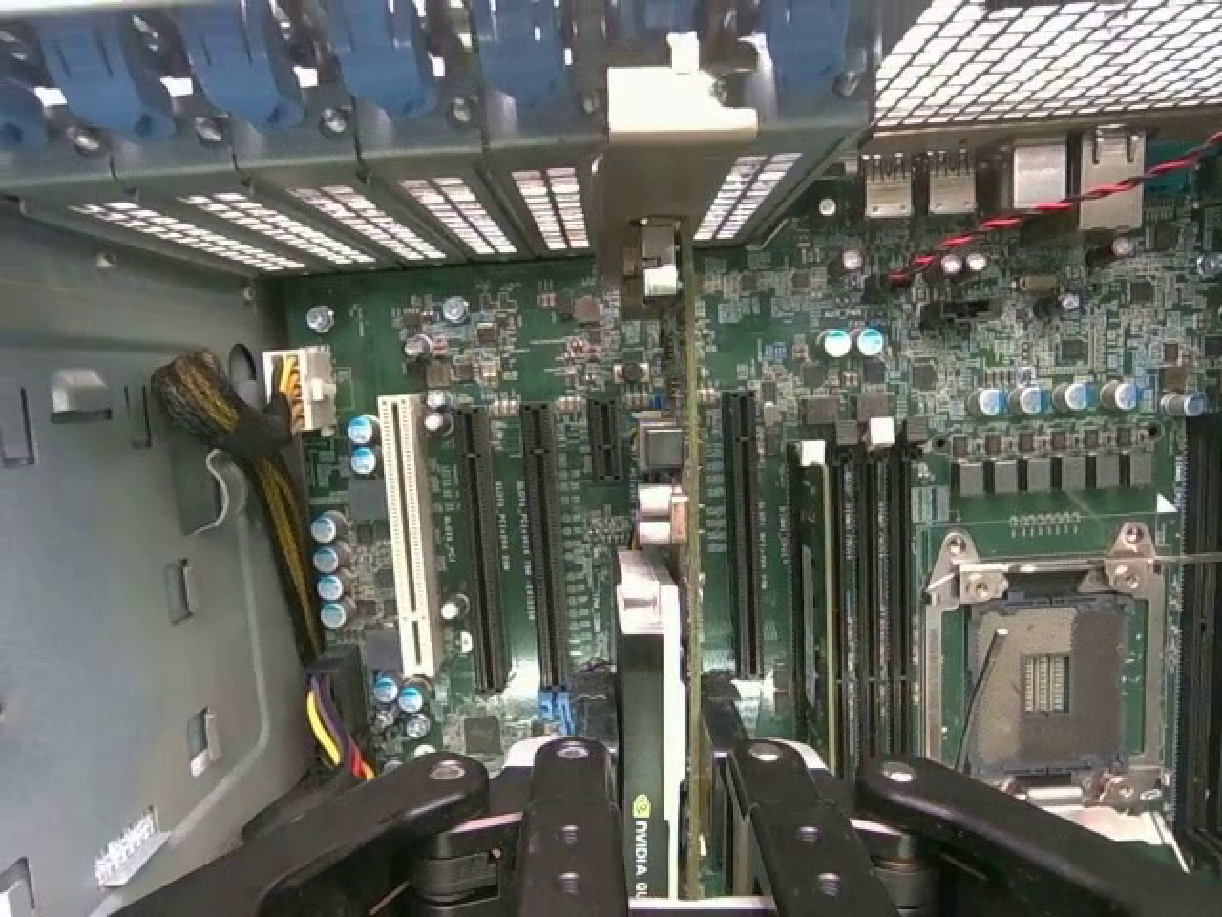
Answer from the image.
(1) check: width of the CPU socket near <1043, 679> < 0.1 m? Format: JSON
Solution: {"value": true}
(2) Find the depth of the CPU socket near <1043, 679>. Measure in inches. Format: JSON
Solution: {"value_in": 9.4}
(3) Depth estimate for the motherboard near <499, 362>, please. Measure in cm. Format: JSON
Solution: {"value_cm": 23.1}
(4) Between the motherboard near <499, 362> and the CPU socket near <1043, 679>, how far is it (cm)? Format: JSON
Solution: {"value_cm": 20.0}
